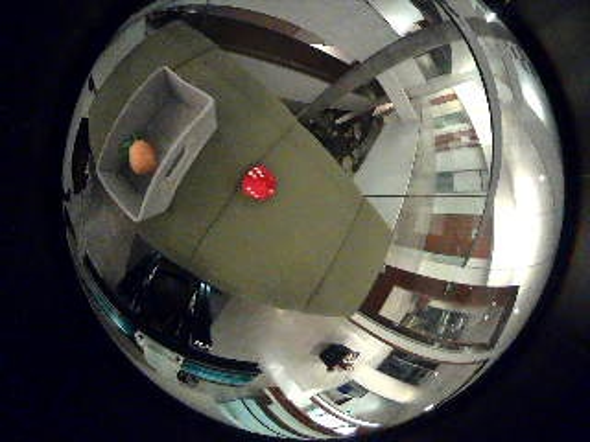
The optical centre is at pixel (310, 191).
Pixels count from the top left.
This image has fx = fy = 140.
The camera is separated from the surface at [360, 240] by 31 inches.
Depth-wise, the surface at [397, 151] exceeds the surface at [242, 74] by 107 inches.
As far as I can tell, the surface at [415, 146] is 112 inches from the camera.
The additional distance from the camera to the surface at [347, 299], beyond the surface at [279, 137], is 7 inches.
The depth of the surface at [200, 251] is 14 inches.
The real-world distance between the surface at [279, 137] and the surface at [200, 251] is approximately 20 inches.
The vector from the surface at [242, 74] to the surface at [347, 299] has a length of 53 inches.
